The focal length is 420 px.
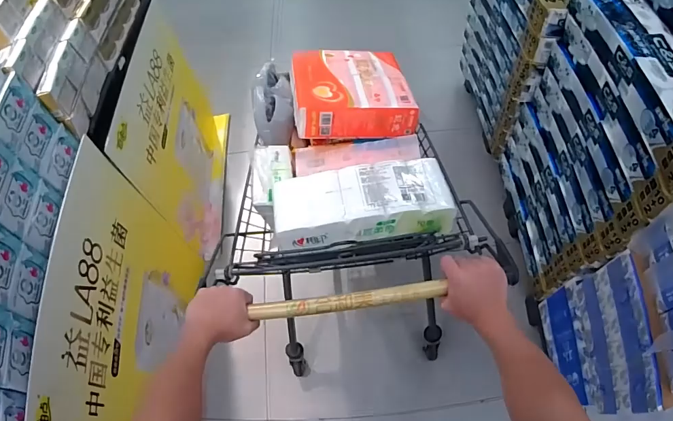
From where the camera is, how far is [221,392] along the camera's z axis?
4.740 feet

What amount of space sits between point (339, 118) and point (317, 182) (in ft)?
0.60

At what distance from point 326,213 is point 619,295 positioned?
0.74m

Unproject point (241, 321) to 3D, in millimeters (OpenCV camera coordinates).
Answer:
(-137, 162, 580)

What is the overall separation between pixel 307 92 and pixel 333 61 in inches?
6.63

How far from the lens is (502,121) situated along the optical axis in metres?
1.51

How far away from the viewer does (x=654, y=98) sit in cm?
65.3

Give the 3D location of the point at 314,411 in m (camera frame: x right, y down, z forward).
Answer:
(-0.079, 0.755, 1.433)

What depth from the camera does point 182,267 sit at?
1.58m

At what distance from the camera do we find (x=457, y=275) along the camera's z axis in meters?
0.57

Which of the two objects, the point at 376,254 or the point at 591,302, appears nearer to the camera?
the point at 376,254

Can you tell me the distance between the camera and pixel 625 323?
0.80m

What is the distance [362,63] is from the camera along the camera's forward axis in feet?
3.50

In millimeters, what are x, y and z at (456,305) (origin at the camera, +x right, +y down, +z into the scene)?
(175, 138, 579)

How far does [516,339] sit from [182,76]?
1.68 metres

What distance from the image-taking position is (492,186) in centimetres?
180.2

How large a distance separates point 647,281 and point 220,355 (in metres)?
1.42

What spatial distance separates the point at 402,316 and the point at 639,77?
1.16 metres

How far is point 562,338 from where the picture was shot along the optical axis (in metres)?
1.16

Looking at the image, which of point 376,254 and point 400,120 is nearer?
point 376,254
